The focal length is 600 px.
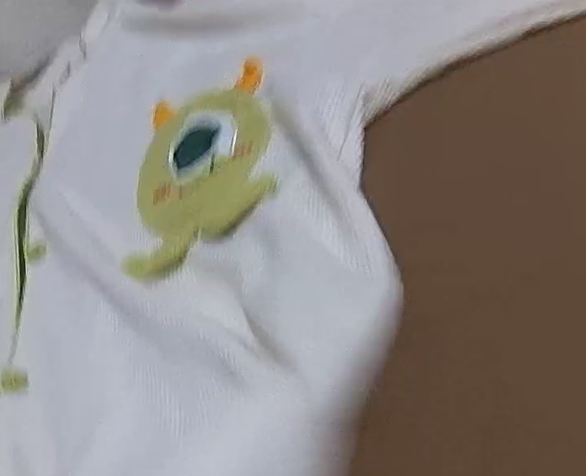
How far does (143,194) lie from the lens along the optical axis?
1.002 feet

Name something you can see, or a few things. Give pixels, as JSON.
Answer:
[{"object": "white baby cardigan", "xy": [178, 388]}]

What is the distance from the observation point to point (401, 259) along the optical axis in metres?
0.220

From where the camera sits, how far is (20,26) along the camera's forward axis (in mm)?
783

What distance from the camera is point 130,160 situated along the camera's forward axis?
13.00 inches
